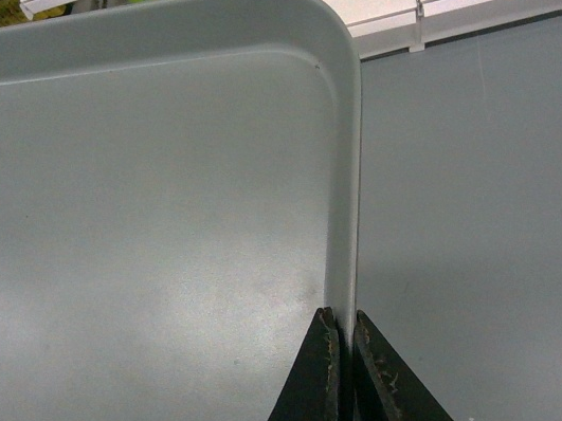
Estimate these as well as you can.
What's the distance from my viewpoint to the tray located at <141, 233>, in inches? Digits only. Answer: 4.9
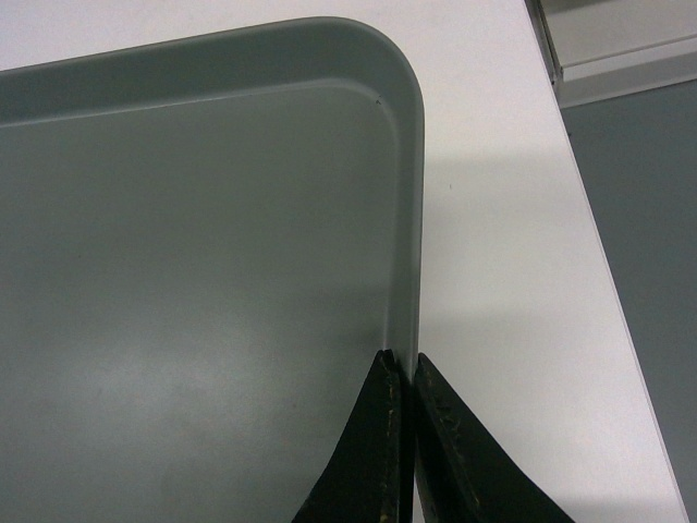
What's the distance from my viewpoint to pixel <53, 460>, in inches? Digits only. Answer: 4.5
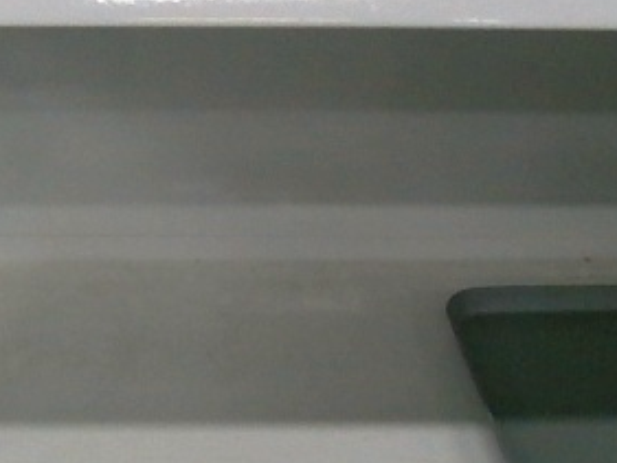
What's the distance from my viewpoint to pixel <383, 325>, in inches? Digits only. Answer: 24.1
